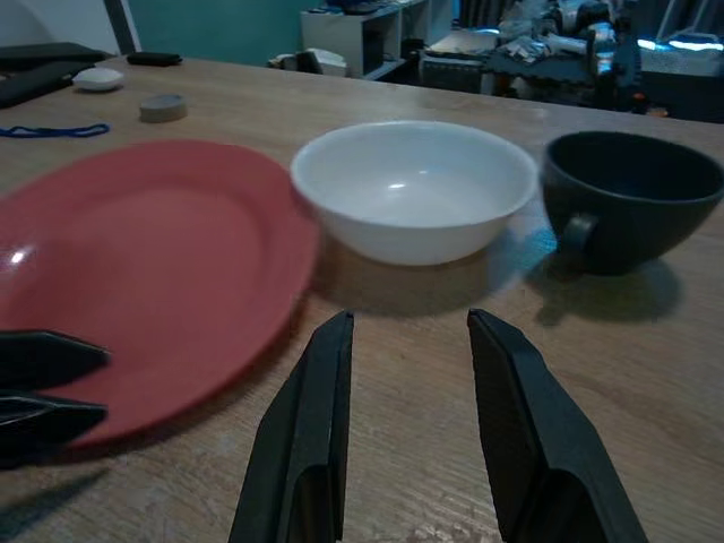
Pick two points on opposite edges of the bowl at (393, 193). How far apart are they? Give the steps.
Real size ≈ 13.8 cm
Edge pixels: (300, 193), (534, 193)
Apparent size = 534 - 300 = 234 px
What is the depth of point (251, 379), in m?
0.205
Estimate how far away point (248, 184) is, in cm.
31.7
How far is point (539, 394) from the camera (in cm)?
7.4
